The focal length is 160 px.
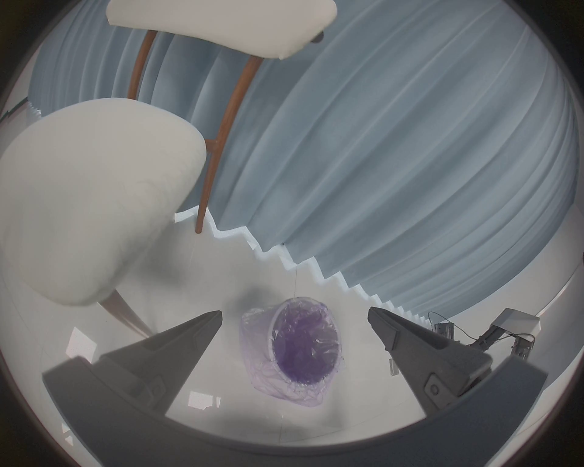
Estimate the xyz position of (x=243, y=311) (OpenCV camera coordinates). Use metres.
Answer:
(-0.178, 0.279, 0.521)

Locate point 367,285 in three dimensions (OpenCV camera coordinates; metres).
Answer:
(0.494, 0.335, 0.946)

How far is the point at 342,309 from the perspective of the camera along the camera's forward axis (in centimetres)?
80.0

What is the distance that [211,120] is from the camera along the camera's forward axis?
13.73 inches

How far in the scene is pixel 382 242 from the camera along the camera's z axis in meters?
0.60

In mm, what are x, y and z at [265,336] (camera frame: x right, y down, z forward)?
(-56, 219, 299)

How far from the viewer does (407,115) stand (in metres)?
0.34

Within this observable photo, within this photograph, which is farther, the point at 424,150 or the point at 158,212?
the point at 424,150

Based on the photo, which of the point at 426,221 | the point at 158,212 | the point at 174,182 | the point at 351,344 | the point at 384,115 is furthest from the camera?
the point at 351,344

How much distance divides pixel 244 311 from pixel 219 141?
1.781 feet

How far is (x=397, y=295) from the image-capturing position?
0.94 m

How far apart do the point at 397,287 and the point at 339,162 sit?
969 mm

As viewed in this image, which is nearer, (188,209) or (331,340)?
(331,340)

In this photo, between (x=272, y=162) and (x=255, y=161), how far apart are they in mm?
63

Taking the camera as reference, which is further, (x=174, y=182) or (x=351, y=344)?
(x=351, y=344)

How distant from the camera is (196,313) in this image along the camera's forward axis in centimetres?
42.4

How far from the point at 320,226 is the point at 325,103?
1.424 ft

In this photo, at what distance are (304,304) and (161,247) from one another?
52.6 centimetres

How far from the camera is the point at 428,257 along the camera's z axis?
0.69 meters

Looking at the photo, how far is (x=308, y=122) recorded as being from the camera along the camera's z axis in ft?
1.32

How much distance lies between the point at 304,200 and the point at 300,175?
0.08 metres

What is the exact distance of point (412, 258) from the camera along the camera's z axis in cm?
74.4

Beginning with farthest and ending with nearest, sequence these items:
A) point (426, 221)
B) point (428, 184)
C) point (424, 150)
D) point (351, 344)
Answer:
point (351, 344)
point (426, 221)
point (428, 184)
point (424, 150)
